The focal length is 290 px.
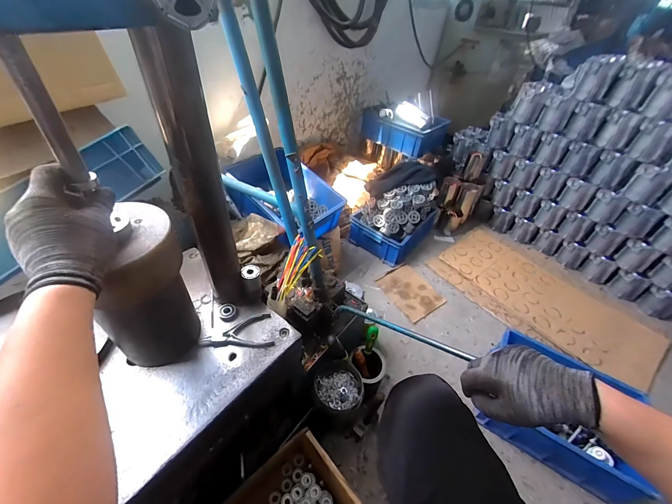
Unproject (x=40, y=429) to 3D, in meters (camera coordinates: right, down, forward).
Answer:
(-0.198, 0.119, 0.197)

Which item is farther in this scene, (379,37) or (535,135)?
(379,37)

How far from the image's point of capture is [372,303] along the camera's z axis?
1233mm

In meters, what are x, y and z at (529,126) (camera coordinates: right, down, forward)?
(0.892, -0.577, 1.355)

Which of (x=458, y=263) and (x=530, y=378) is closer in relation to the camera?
(x=530, y=378)

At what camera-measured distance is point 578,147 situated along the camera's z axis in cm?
132.0

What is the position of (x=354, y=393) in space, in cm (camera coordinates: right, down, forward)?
(4.8, 36.7, 76.4)

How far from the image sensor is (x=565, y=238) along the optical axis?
1.45m

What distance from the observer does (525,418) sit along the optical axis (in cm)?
35.8

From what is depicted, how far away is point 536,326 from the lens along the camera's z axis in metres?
1.18

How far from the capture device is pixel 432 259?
4.709 feet

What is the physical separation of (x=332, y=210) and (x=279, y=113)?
0.66 meters

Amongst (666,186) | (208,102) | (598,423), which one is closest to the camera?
(598,423)

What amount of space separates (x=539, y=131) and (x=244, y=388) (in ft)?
5.23

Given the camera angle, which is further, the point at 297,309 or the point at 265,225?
the point at 265,225

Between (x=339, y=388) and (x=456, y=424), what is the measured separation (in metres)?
0.36

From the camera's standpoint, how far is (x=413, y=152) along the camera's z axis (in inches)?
60.58

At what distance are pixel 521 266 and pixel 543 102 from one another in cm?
76.6

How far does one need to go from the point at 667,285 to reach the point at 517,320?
1.982 feet

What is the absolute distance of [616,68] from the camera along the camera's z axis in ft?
3.68

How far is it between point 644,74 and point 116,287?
5.826 ft

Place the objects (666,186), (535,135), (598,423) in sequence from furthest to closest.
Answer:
(535,135), (666,186), (598,423)

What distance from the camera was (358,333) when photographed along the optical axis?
1.04 m
